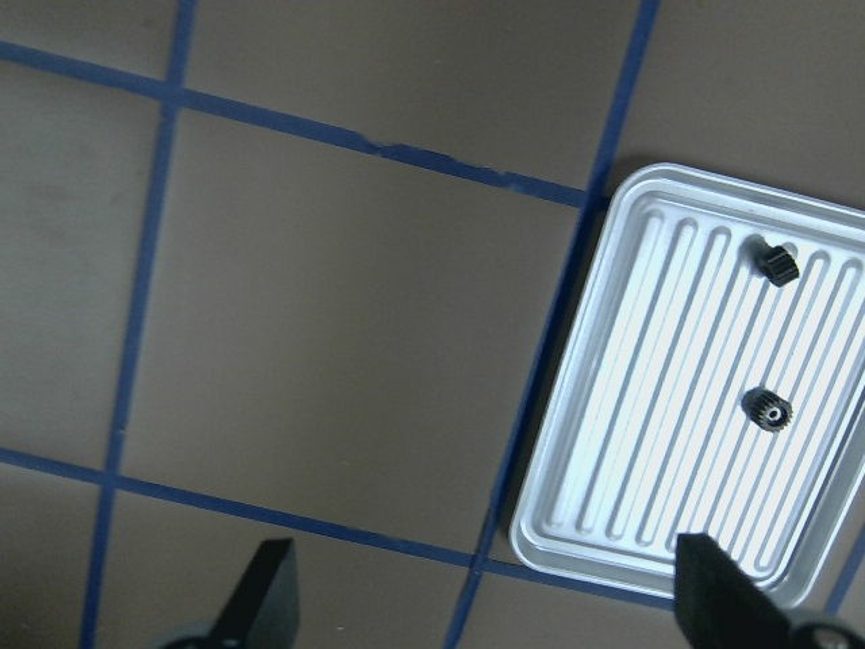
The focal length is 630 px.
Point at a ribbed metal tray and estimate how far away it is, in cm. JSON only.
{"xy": [650, 452], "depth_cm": 38.7}
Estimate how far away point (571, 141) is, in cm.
34.3
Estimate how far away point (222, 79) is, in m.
0.34
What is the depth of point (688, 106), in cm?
33.7
